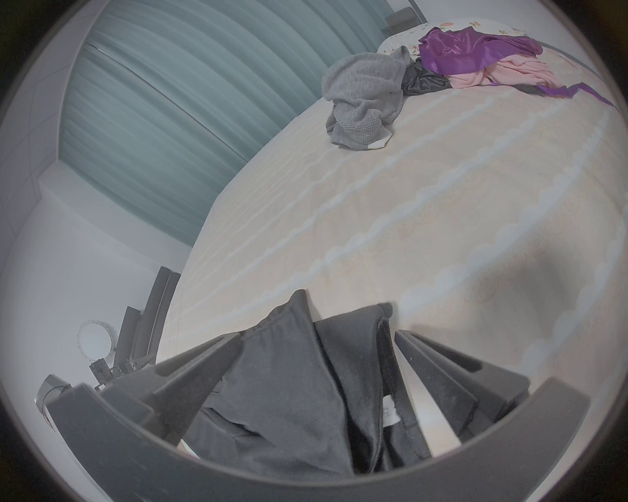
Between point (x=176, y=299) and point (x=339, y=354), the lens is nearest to point (x=339, y=354).
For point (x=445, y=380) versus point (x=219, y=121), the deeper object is point (x=219, y=121).
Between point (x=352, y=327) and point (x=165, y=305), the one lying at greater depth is point (x=165, y=305).
